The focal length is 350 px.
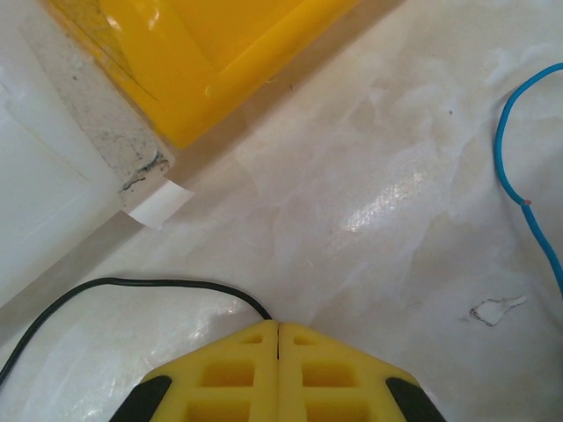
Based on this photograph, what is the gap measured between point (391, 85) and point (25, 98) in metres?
0.093

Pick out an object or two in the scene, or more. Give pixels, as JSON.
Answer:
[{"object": "black cable", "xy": [132, 282]}]

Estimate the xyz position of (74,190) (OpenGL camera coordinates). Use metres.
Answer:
(-0.039, 0.005, -0.066)

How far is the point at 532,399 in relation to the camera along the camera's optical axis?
0.310 feet

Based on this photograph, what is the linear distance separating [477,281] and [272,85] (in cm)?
8.3

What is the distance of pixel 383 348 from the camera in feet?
0.315

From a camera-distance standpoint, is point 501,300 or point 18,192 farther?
point 501,300

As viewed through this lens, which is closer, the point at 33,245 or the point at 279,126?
the point at 33,245

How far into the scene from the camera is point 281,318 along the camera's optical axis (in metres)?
0.097

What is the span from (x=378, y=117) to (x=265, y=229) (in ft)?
0.157

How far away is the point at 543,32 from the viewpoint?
0.107 m

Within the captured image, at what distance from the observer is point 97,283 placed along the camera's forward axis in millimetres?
98

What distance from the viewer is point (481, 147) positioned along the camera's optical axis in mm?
103

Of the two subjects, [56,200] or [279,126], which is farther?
[279,126]

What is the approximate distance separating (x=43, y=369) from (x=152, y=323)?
1.28 inches

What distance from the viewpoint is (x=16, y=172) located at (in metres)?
0.060

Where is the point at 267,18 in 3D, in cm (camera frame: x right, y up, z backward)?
(-0.2, 3.9, -6.8)

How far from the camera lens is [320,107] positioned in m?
0.104
